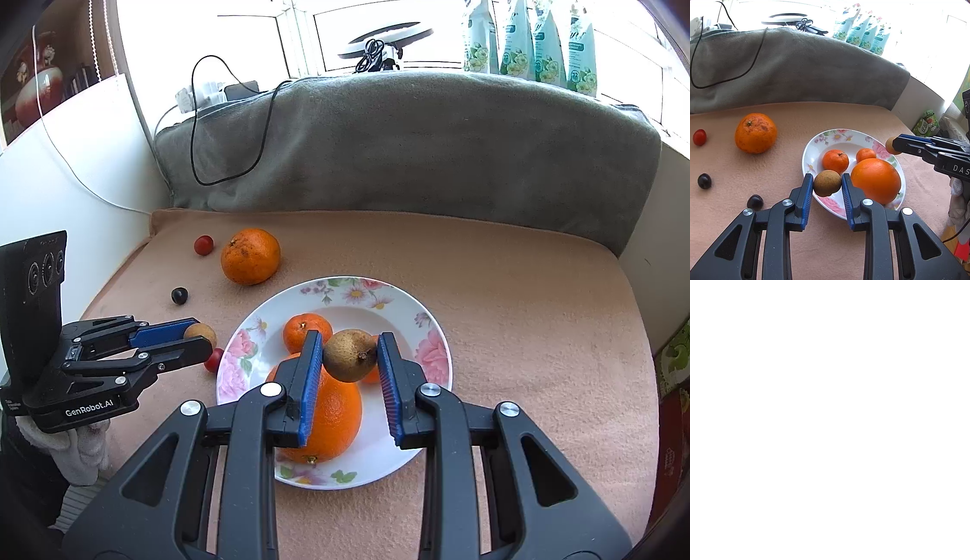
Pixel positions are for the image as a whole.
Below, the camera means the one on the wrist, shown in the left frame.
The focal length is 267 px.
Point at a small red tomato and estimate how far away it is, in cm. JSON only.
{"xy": [203, 245], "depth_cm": 36.7}
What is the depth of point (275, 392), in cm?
7.6
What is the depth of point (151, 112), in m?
0.376
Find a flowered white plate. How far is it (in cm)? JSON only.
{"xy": [427, 345], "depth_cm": 18.6}
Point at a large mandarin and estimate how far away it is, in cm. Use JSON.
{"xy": [250, 256], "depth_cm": 27.6}
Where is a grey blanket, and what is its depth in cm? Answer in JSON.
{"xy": [410, 142], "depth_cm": 25.5}
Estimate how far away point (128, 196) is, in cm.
39.9
